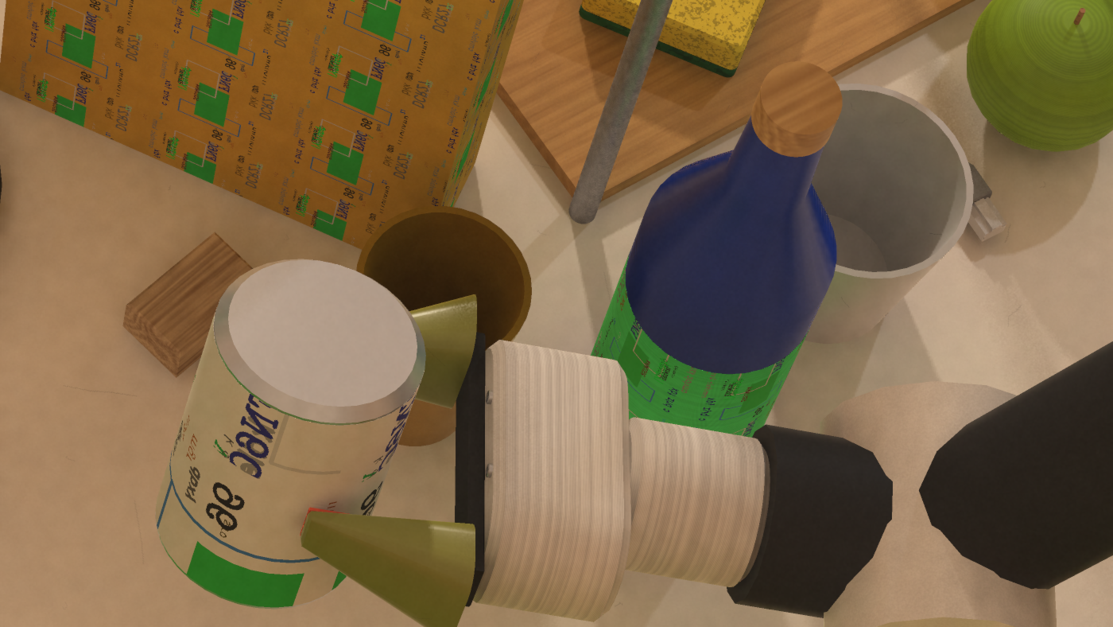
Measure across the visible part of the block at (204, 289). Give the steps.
Physical span ≈ 5.4 cm
Edges: (146, 348), (239, 255)
Span in pixels = sqrt((239 - 146)^2 + (348 - 255)^2) = 132 px
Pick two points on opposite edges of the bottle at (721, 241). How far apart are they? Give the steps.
Physical span ≈ 7.6 cm
Edges: (645, 212), (830, 283)
Span in pixels = sqrt((830 - 645)^2 + (283 - 212)^2) = 198 px
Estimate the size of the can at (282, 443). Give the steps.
Physical span ≈ 12.6 cm
Edges: (228, 600), (345, 267)
Span in pixels = sqrt((345 - 228)^2 + (600 - 267)^2) = 353 px
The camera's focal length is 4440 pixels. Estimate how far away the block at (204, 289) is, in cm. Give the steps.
Distance from the camera = focal length * physical span / span in pixels = 4440 * 5.4 / 132 = 181.6 cm
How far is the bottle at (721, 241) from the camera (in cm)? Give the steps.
Distance from the camera = focal length * physical span / span in pixels = 4440 * 7.6 / 198 = 170.4 cm
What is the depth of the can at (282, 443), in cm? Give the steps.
Distance from the camera = focal length * physical span / span in pixels = 4440 * 12.6 / 353 = 158.5 cm
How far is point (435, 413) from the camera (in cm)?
180.5
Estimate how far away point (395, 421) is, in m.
1.511
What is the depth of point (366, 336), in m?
1.517
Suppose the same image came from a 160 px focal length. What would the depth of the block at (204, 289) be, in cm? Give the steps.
Distance from the camera = focal length * physical span / span in pixels = 160 * 5.4 / 132 = 6.5 cm
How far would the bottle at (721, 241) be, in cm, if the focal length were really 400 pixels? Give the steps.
Distance from the camera = focal length * physical span / span in pixels = 400 * 7.6 / 198 = 15.4 cm
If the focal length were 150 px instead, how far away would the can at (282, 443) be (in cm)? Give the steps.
Distance from the camera = focal length * physical span / span in pixels = 150 * 12.6 / 353 = 5.4 cm
